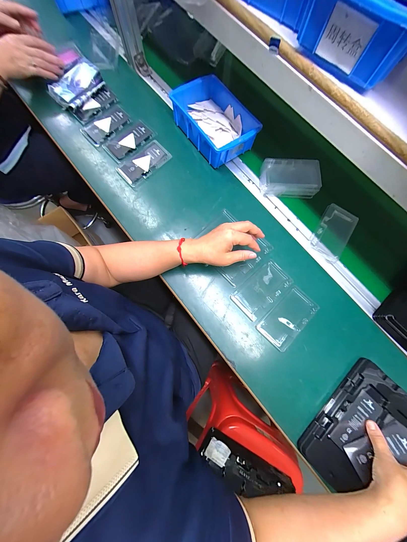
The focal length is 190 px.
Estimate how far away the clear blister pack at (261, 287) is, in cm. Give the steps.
Edges: (241, 310), (282, 271)
Real size: about 12.5 cm
Size in the image = sqrt((282 - 241)^2 + (310 - 271)^2) = 57 px
Depth = focal length * real size / size in the image = 190 * 12.5 / 57 = 41.7 cm
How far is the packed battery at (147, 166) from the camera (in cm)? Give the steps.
Edges: (124, 179), (163, 147)
Real size: about 12.5 cm
Size in the image = sqrt((163 - 124)^2 + (179 - 147)^2) = 50 px
Depth = focal length * real size / size in the image = 190 * 12.5 / 50 = 47.5 cm
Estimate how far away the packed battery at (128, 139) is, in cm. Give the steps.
Edges: (109, 154), (147, 126)
Real size: about 11.9 cm
Size in the image = sqrt((147 - 109)^2 + (154 - 126)^2) = 47 px
Depth = focal length * real size / size in the image = 190 * 11.9 / 47 = 48.1 cm
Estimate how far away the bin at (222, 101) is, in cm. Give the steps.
Edges: (183, 84), (242, 154)
Real size: about 22.6 cm
Size in the image = sqrt((242 - 183)^2 + (154 - 84)^2) = 92 px
Depth = focal length * real size / size in the image = 190 * 22.6 / 92 = 46.7 cm
